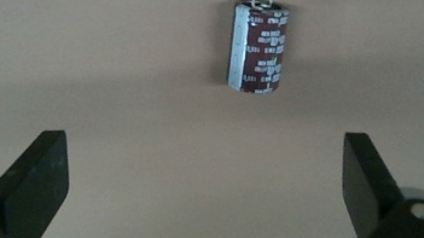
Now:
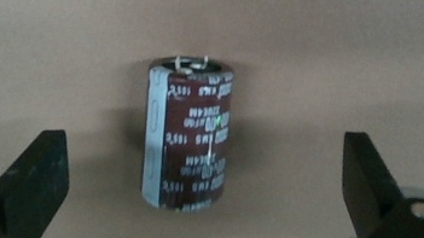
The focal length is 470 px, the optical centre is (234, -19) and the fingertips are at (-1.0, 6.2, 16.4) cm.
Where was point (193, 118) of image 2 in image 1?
[264, 37]
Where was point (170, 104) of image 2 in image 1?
[250, 28]
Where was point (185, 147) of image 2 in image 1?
[258, 55]
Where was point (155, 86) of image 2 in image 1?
[240, 16]
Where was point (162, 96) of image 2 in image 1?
[245, 23]
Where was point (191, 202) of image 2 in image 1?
[259, 88]
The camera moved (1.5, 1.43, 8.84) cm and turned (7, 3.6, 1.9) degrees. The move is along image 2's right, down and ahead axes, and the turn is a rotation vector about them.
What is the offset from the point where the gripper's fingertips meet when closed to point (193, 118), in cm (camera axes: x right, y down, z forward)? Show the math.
Same point in image 1: (264, 37)
Lens distortion: small
With the camera's turn undone = (264, 37) rotated by (-7, -3.6, -1.9) degrees = (238, 96)
Disparity in x = 238 - 193 = 45 px
Pixels from centre = 238 - 234 = 4 px
Depth = (focal length · move right - pixels from centre · move ahead) / disparity = (470 · 1.5 - 4 · 8.84) / 45 = (705 - 35.36) / 45 = 669.64 / 45 = 14.9 cm
Right of the camera = (x - centre x) · depth / focal length = (193 - 234) · 14.9 / 470 = -1.3 cm
Down from the camera = (y - centre y) · depth / focal length = (118 - (-19)) · 14.9 / 470 = 4.3 cm
Offset = (right, down, depth) - fingertips = (-1.3, 4.3, 14.9) - (-1.0, 6.2, 16.4) = (-0.3, -1.9, -1.5) cm
Between the fingers? no
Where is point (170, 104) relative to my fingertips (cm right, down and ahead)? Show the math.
Same point in image 1: (250, 28)
Lens distortion: small
With the camera's turn undone = (250, 28) rotated by (-7, -3.6, -1.9) degrees = (223, 87)
Disparity in x = 223 - 170 = 53 px
Pixels from centre = 223 - 234 = -11 px
Depth = (focal length · move right - pixels from centre · move ahead) / disparity = (470 · 1.5 - (-11) · 8.84) / 53 = (705 - (-97.24)) / 53 = 802.24 / 53 = 15.1 cm
Right of the camera = (x - centre x) · depth / focal length = (170 - 234) · 15.1 / 470 = -2.1 cm
Down from the camera = (y - centre y) · depth / focal length = (104 - (-19)) · 15.1 / 470 = 4.0 cm
Offset = (right, down, depth) - fingertips = (-2.1, 4.0, 15.1) - (-1.0, 6.2, 16.4) = (-1.1, -2.2, -1.3) cm
Between the fingers? no
